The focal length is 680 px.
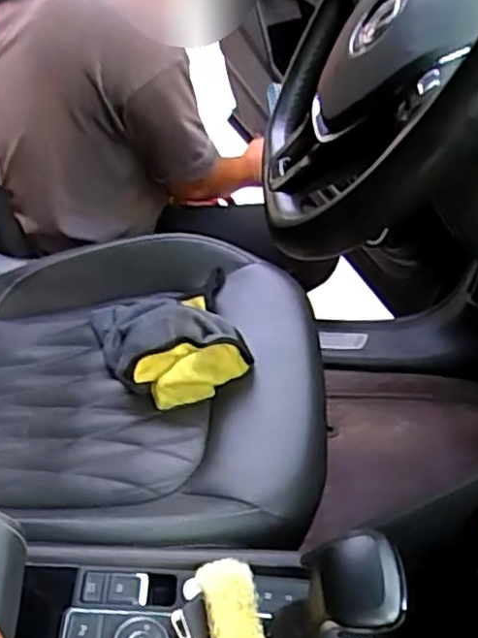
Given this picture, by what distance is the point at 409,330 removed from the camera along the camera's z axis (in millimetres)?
1297

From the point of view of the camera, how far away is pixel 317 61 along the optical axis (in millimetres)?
705

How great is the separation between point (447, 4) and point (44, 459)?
57.9cm

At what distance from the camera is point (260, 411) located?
31.17 inches

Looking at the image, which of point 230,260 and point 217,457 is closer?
point 217,457

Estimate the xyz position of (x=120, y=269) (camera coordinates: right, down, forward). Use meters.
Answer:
(-0.164, -0.066, 0.951)

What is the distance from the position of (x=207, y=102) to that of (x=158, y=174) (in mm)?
848

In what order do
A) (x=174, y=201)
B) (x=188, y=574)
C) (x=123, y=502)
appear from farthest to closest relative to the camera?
1. (x=174, y=201)
2. (x=123, y=502)
3. (x=188, y=574)

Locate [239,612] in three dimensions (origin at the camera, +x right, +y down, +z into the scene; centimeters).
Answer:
(0.0, 22.6, 50.2)

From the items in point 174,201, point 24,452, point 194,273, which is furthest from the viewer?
point 174,201

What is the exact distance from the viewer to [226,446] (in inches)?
29.28

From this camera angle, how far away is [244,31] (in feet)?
5.09

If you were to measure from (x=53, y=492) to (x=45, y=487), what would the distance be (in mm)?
14

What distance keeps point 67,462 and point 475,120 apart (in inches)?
21.25

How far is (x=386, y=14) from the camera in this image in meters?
0.56

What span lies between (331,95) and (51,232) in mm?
667

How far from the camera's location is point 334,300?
1.41 meters

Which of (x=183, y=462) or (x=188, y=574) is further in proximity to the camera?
(x=183, y=462)

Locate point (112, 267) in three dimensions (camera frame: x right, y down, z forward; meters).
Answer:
(-0.176, -0.069, 0.954)

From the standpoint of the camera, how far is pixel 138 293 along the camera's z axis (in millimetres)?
944

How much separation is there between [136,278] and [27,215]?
29.8cm

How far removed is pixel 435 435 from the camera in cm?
118.1

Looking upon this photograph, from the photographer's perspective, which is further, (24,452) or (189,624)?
(24,452)
